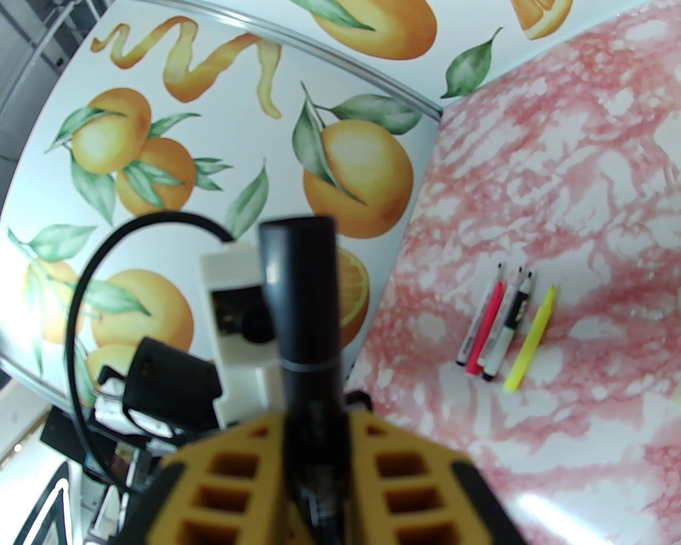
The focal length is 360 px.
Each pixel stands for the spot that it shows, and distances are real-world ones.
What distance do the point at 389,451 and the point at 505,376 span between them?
0.339m

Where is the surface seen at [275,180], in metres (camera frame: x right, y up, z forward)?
(-0.094, 0.165, 0.755)

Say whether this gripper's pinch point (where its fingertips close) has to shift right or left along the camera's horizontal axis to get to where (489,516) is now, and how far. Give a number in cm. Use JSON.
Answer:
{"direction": "right", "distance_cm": 2.6}

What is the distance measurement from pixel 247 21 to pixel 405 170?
0.536m

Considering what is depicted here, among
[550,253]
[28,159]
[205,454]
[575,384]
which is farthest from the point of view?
[28,159]

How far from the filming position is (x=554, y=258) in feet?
1.074

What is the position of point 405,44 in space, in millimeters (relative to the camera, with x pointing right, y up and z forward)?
(181, 445, 629)

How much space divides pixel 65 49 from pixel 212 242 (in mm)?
3516

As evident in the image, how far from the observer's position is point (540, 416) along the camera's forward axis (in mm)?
264

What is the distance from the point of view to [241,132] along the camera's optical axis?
0.734 meters

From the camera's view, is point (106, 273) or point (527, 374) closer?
point (527, 374)

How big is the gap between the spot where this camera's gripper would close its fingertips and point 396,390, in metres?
0.484

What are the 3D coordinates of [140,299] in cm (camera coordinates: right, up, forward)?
(-38.8, -9.2, 69.6)

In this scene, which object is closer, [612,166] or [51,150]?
[612,166]

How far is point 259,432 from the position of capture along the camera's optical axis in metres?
0.078

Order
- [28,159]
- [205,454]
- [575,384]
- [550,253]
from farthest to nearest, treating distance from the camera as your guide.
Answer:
[28,159] > [550,253] > [575,384] > [205,454]

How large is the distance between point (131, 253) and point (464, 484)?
0.771m

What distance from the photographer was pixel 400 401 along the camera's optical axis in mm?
507

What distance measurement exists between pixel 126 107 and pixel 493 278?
79.9cm

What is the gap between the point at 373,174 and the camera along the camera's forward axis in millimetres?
805

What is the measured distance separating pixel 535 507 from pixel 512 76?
0.651 m

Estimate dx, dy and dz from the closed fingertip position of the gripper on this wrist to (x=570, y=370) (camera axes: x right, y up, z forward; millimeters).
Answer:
(233, -58, 164)

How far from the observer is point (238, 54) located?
28.38 inches

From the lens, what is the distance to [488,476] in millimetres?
283

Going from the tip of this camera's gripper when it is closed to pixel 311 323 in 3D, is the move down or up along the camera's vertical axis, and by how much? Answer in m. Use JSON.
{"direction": "up", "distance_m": 0.035}

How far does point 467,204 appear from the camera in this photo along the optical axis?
54.4 cm

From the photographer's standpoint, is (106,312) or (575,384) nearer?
(575,384)
